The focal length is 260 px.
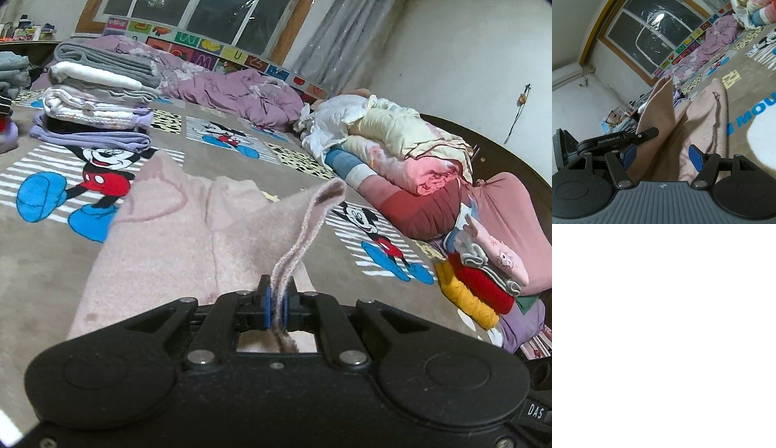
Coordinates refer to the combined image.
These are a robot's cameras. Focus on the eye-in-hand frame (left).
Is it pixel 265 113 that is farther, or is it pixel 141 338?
pixel 265 113

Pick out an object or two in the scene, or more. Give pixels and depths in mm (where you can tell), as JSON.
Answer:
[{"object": "fuzzy pale pink knit garment", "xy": [179, 234], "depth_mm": 248}, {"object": "brown cartoon-print blanket", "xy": [41, 248]}]

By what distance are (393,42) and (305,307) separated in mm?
2324

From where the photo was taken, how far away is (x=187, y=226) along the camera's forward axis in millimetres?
263

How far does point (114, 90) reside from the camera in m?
0.37

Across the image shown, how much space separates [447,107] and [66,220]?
175.9 centimetres

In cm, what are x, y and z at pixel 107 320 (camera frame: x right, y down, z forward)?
(-11.6, 6.7, 13.8)

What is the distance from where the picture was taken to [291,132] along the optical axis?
1527 millimetres

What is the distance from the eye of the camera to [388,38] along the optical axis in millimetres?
1607

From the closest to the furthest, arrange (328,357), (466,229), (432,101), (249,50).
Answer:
(328,357)
(466,229)
(432,101)
(249,50)

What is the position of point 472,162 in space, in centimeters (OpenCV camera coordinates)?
(94.9, -29.2, 96.7)

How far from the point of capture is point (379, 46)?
1.64m

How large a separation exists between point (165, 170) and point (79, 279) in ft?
0.64

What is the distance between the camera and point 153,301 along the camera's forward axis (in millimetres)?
170

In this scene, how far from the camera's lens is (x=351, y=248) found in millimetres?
479

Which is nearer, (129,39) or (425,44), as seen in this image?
(129,39)

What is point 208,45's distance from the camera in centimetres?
134.5

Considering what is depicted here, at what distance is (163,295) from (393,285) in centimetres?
38.2
